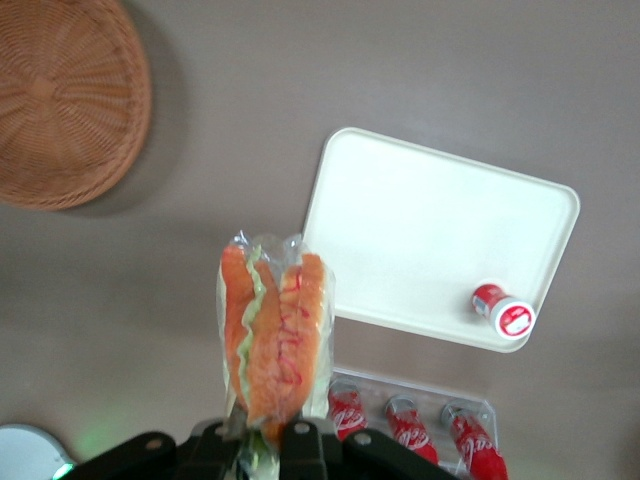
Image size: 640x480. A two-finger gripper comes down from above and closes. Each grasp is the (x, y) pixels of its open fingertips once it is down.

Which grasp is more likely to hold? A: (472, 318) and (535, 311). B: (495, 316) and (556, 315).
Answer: A

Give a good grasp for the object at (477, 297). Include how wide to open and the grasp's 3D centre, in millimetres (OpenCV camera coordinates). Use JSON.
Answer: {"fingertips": [[486, 332], [523, 292]], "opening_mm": 76, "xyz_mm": [255, 95, 543]}

